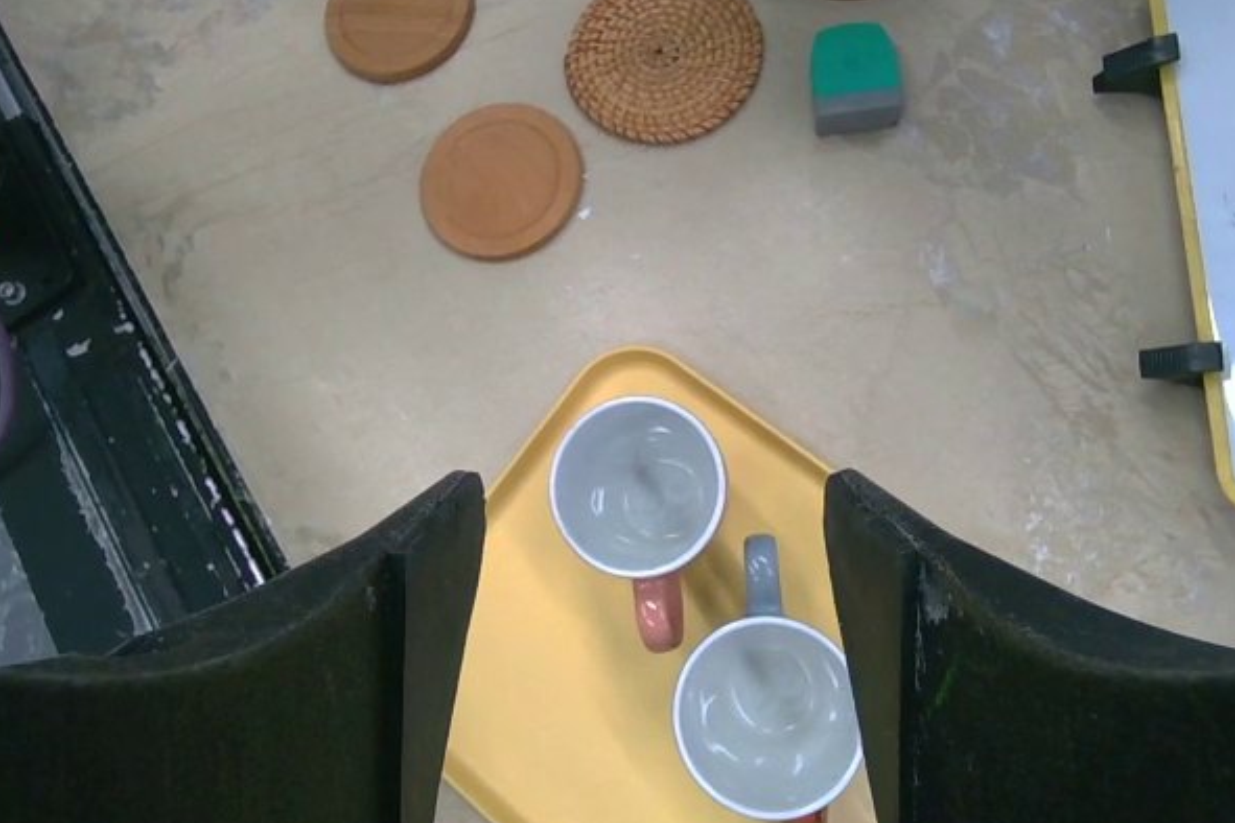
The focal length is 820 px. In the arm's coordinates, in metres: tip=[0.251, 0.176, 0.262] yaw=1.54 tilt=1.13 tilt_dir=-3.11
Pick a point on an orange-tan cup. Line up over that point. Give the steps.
Orange-tan cup: at (638, 468)
Where the gripper would land: (717, 541)
Gap right in the picture ≈ -0.041 m
Gap up in the picture ≈ 0.039 m
Picture right, in the arm's axes = (cos(yaw), sin(yaw)) = (cos(1.54), sin(1.54)) = (0.031, 1.000)
Picture up, in the arm's axes = (-sin(yaw), cos(yaw)) = (-1.000, 0.031)
Move = gap right · picture right + gap up · picture up = -0.041 · (0.031, 1.000) + 0.039 · (-1.000, 0.031) = (-0.040, -0.040) m
Goal = tip + move = (0.251, 0.176) + (-0.040, -0.040) = (0.211, 0.136) m
Length of the move = √((-0.040)² + (-0.040)²) = 0.057 m
Lined up to begin with (within 0.02 m)? 0.057 ≥ 0.02, so no
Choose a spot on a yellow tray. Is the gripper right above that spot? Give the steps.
Yellow tray: at (565, 753)
Where the gripper would land: (717, 541)
Gap right in the picture ≈ -0.079 m
Gap up in the picture ≈ -0.091 m
Picture right, in the arm's axes = (cos(yaw), sin(yaw)) = (cos(1.54), sin(1.54)) = (0.031, 1.000)
Picture up, in the arm's axes = (-sin(yaw), cos(yaw)) = (-1.000, 0.031)
Move = gap right · picture right + gap up · picture up = -0.079 · (0.031, 1.000) + (-0.091) · (-1.000, 0.031) = (0.089, -0.082) m
Goal = tip + move = (0.251, 0.176) + (0.089, -0.082) = (0.340, 0.094) m
Length of the move = √(0.089² + (-0.082)²) = 0.121 m
Lined up (within 0.02 m)? 0.121 ≥ 0.02, so no
